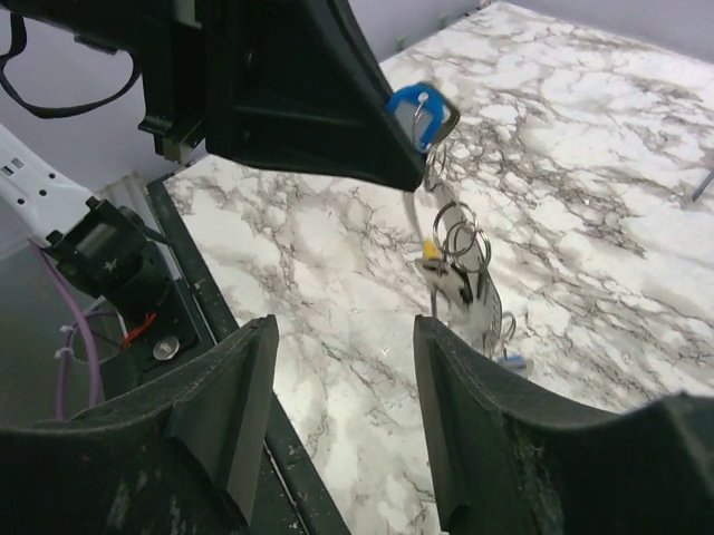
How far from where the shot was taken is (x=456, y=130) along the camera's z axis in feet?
2.016

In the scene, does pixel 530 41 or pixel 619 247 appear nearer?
pixel 619 247

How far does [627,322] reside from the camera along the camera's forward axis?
398 mm

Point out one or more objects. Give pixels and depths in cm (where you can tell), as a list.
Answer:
- keyring [460, 236]
- flat blue key [416, 107]: 16.6 cm
- keys [452, 262]

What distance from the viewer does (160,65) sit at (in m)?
0.139

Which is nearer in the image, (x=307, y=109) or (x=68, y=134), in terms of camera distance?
(x=307, y=109)

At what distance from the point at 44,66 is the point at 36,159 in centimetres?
26.9

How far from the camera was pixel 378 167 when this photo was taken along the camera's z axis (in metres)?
0.180

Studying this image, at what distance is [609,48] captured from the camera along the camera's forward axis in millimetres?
659

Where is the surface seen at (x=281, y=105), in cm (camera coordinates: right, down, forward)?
(-2.9, -6.1, 16.1)

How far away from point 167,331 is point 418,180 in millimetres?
414

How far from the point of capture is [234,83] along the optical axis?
0.486 feet

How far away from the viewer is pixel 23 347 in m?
0.536

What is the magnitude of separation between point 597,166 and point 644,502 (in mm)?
569

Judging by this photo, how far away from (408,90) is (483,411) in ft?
0.425

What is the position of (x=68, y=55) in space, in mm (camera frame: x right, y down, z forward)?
(-391, -289, 579)

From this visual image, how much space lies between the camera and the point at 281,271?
1.722ft

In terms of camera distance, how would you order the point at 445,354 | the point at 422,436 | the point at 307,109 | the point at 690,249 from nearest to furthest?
the point at 445,354, the point at 307,109, the point at 422,436, the point at 690,249
